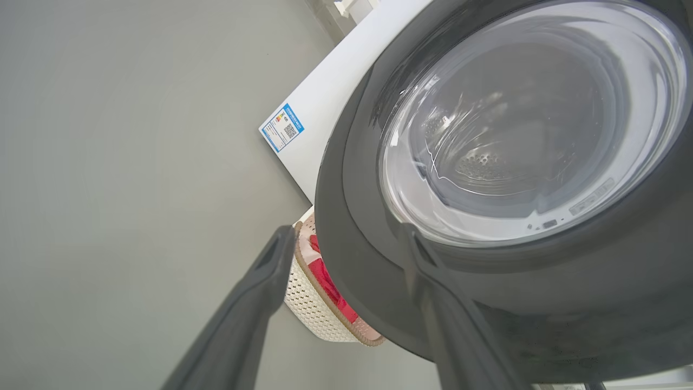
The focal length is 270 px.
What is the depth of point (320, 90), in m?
0.54
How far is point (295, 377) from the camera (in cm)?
50.0
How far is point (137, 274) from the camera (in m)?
0.41
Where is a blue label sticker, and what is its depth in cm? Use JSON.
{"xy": [282, 129], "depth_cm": 63.0}
